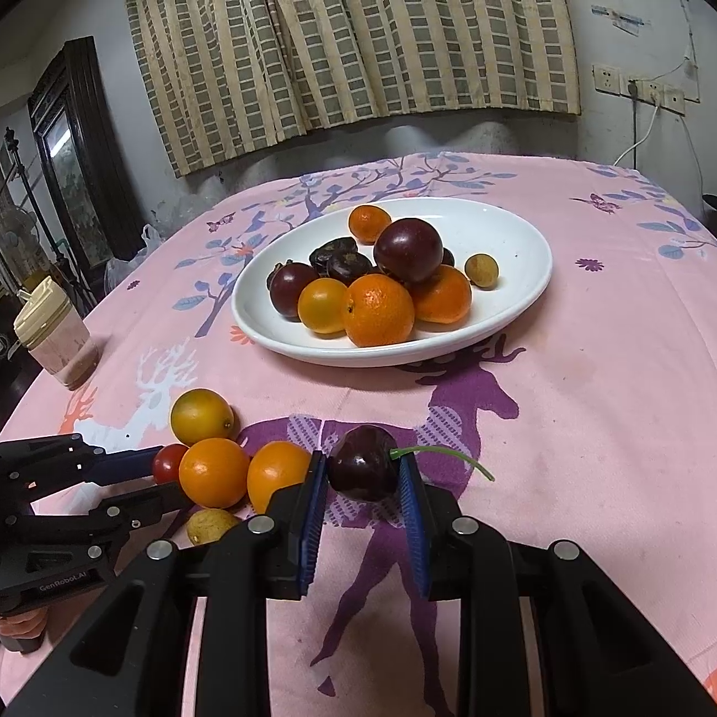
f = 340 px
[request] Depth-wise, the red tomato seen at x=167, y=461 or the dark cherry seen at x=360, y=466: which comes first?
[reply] The dark cherry
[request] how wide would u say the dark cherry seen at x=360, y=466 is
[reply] About 1.0in
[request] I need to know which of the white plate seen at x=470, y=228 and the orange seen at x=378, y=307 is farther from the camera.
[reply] The white plate
